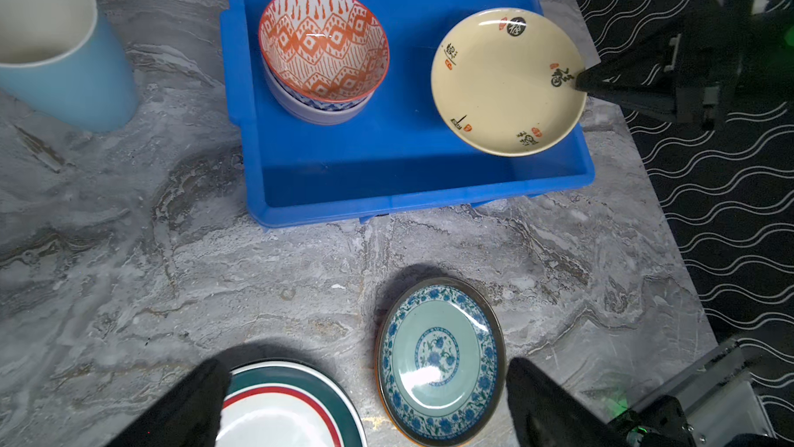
Holding the gripper still, which way must the pale blue mug be shifted, right or left as the camera sees it, to end up at the gripper?

right

If the gripper needs to reach the pale blue mug, does it go left or right from the camera's viewpoint?

left

